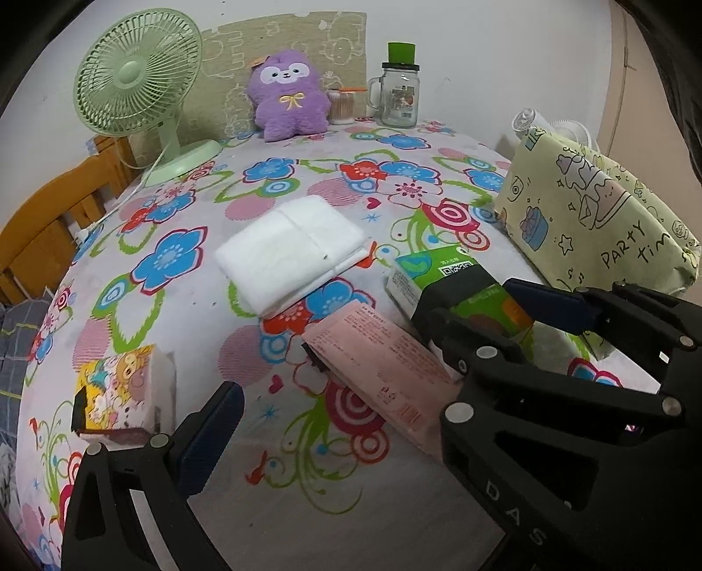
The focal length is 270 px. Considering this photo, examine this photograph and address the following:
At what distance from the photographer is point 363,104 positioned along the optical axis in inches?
18.47

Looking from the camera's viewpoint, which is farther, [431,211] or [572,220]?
[431,211]

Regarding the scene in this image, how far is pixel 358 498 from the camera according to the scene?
0.09 meters

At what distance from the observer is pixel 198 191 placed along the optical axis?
284mm

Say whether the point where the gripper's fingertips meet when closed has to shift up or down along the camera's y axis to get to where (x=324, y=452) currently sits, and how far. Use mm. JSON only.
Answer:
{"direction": "down", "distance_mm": 30}

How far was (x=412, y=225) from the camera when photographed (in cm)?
21.1

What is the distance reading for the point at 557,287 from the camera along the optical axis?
155 mm

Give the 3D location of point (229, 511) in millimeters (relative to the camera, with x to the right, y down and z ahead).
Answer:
(-56, 92, 86)

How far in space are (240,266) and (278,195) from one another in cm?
13.4

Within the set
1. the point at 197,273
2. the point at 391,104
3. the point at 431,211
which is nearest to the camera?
the point at 197,273

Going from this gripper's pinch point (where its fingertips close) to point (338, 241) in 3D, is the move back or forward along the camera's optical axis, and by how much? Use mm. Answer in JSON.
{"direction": "forward", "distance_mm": 37}

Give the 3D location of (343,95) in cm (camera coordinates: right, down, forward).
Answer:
(-2.0, -40.7, 40.3)

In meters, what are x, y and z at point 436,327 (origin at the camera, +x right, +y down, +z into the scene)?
(0.036, 0.009, 0.115)

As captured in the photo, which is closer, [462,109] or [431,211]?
[431,211]

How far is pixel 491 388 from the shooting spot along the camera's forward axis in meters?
0.07

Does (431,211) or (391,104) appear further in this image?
(391,104)

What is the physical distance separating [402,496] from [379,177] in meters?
0.29

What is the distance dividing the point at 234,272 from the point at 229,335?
0.04 meters

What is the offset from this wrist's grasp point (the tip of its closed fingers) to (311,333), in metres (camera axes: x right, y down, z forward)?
(-0.021, -0.021, 0.006)

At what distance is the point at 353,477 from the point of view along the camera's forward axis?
100mm

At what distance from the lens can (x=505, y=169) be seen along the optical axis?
0.32 metres

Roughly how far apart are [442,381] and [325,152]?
0.35 metres

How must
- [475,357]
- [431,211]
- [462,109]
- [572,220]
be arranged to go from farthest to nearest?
1. [462,109]
2. [431,211]
3. [572,220]
4. [475,357]

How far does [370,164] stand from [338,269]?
0.20m

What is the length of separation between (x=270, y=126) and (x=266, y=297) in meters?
0.40

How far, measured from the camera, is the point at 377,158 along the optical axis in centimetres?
31.5

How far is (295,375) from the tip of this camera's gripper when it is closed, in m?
0.03
